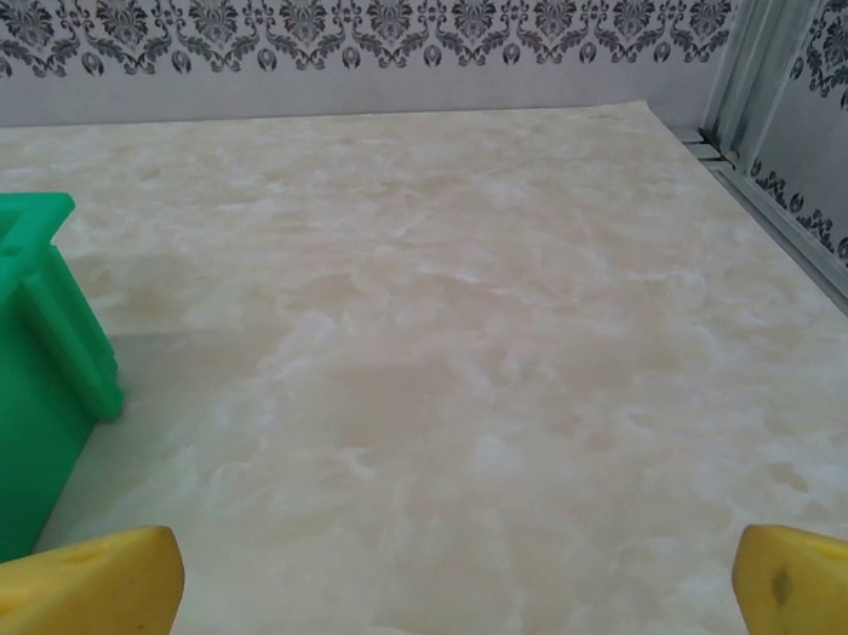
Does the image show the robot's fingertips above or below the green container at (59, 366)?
Below.
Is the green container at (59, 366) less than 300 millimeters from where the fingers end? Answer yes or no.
Yes.
